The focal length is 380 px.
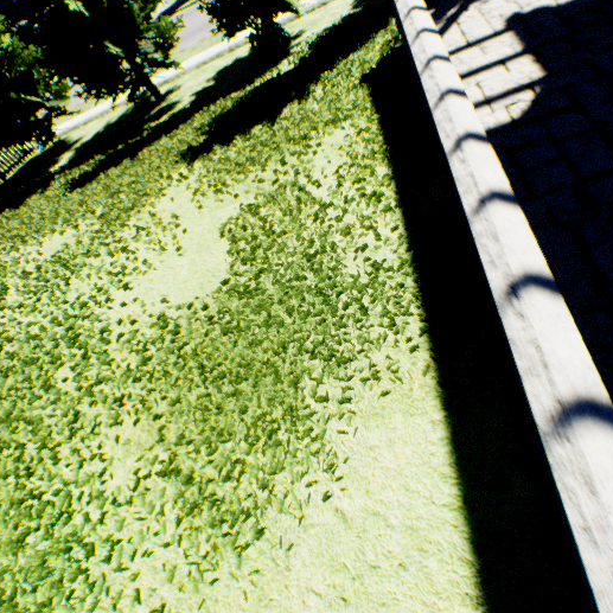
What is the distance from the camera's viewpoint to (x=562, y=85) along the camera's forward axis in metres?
4.12

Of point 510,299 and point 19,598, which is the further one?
point 19,598

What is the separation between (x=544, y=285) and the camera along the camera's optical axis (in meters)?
2.20

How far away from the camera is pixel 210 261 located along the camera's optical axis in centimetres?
563

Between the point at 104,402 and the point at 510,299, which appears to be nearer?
the point at 510,299

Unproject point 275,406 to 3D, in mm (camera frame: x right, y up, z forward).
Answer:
(-272, -910, 3561)

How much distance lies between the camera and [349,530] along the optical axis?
279 centimetres

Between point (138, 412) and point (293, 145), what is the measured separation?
504cm

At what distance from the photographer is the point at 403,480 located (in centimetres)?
280

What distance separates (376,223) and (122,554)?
4.10 meters

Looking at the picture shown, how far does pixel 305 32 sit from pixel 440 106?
12.2 metres

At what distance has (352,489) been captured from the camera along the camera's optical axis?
293 centimetres

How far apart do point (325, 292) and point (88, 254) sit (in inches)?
223

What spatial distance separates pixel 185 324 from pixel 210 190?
3.30 m

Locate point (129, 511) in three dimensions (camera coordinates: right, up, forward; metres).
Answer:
(-1.62, -1.90, 3.74)

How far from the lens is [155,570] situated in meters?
3.31

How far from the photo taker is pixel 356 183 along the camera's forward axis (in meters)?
5.10

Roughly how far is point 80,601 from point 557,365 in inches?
163

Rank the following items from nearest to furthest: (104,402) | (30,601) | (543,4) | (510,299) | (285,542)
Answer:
(510,299), (285,542), (30,601), (104,402), (543,4)

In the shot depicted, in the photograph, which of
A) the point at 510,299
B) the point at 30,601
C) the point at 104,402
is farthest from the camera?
the point at 104,402

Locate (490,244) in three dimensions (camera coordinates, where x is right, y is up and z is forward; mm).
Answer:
(1266, 425, 2503)

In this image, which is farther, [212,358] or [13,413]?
[13,413]

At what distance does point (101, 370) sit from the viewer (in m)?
5.19
